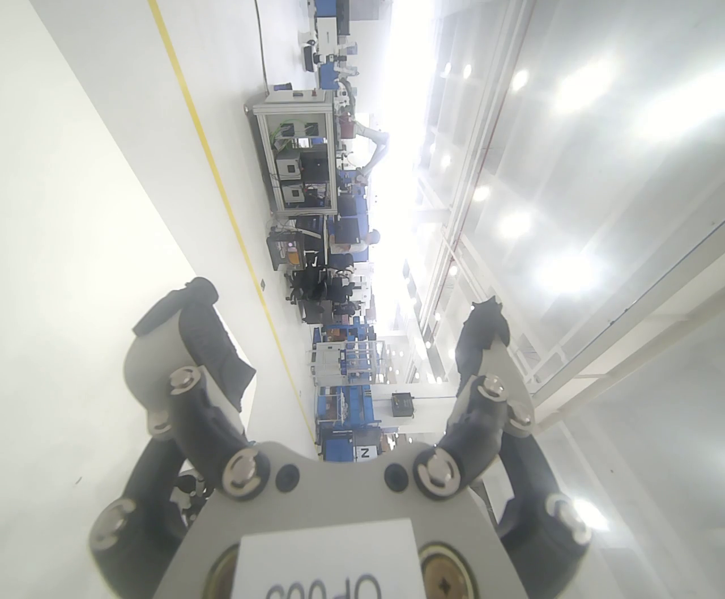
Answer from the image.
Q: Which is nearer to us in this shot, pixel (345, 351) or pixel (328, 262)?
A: Pixel (328, 262)
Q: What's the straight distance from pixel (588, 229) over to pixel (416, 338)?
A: 4.82 m
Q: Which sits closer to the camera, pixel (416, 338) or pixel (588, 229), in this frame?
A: Pixel (588, 229)
